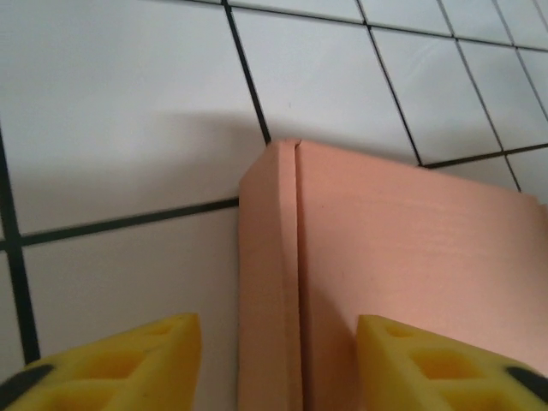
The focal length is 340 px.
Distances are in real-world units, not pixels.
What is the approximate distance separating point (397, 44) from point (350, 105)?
79 millimetres

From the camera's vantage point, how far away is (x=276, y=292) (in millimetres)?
97

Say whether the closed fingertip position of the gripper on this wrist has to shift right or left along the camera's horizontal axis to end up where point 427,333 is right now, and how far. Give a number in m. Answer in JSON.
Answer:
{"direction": "right", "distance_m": 0.034}

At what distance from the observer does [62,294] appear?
0.104 m

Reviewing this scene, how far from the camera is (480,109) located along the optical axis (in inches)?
10.05

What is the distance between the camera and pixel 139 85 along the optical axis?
0.443 feet

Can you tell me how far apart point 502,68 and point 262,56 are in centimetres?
24.4

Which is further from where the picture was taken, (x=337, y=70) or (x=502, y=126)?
(x=502, y=126)

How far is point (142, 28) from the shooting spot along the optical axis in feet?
0.468

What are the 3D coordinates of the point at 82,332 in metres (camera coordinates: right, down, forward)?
(-0.059, 0.039, 0.104)

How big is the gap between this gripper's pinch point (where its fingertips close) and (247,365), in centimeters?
2.8

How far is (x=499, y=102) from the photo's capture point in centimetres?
27.3

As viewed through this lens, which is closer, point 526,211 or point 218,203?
point 218,203

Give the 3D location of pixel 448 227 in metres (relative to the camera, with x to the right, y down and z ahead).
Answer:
(0.067, 0.008, 0.128)

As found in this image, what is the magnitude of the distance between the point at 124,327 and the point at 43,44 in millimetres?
105

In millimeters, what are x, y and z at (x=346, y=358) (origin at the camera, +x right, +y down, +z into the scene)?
(20, 41, 93)

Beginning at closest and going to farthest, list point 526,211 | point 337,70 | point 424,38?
1. point 526,211
2. point 337,70
3. point 424,38

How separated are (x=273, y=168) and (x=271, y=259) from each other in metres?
0.029

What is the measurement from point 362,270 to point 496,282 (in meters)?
0.065

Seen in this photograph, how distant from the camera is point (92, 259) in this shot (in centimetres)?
11.0

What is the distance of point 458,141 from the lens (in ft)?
0.750

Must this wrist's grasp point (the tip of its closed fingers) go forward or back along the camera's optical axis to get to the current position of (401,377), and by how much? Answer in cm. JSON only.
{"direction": "back", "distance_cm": 3.1}

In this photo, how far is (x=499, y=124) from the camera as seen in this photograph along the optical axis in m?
0.263

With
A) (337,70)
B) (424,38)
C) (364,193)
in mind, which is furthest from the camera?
(424,38)

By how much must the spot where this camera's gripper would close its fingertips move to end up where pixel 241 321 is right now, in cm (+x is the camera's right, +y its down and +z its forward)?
(-1.2, 0.7, 2.8)

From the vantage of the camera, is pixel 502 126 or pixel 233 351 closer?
pixel 233 351

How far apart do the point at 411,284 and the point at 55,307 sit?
11.2cm
